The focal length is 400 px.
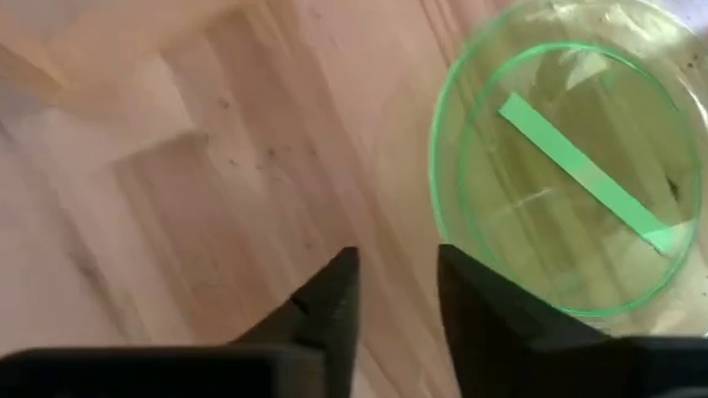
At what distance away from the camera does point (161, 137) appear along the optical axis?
14.8cm

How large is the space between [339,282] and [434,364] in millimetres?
98

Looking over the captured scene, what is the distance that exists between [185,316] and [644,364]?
0.465ft

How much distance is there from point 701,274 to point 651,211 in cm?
3.9

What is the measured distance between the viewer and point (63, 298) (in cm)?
13.9

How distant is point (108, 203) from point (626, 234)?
21.4cm

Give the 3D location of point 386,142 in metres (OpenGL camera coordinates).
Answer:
(0.013, 0.023, -0.162)

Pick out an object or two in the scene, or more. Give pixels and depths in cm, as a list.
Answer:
- green plate (576,157): 17.7 cm

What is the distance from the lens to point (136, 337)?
141mm

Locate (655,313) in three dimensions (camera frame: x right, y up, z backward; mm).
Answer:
(137, -52, -177)

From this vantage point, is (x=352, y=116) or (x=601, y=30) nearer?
(x=352, y=116)

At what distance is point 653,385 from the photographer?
0.117ft

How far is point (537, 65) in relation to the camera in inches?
6.97

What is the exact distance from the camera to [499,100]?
17.2 centimetres

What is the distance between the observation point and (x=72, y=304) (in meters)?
0.139

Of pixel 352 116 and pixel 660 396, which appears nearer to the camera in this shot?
pixel 660 396

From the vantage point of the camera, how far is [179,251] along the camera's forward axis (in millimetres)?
146

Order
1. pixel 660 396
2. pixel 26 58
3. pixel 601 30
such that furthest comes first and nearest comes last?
pixel 601 30
pixel 26 58
pixel 660 396
